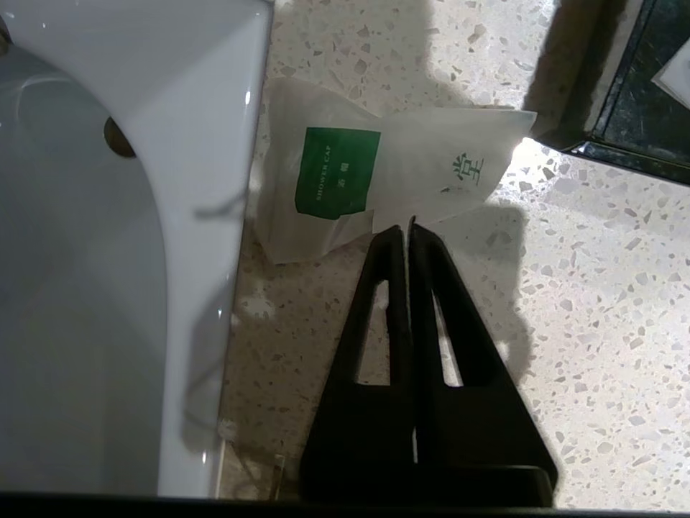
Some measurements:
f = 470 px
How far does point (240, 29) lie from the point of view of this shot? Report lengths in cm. 39.5 cm
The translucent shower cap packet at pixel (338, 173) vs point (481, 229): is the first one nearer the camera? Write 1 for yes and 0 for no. 1
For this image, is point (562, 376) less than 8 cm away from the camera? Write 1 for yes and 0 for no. 0
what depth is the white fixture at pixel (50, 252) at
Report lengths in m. 0.939 m
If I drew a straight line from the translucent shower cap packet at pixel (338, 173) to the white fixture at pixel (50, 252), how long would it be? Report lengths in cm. 97.5 cm
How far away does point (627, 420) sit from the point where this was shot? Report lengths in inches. 7.3 in
